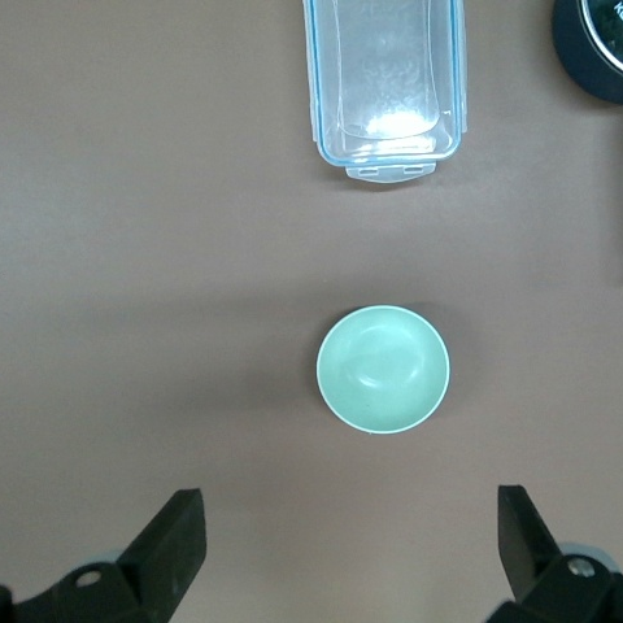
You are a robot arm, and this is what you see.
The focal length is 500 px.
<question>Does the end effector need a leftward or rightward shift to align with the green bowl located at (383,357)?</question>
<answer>Pretty sure it's right.</answer>
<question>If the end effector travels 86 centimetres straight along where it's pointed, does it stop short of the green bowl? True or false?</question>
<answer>false</answer>
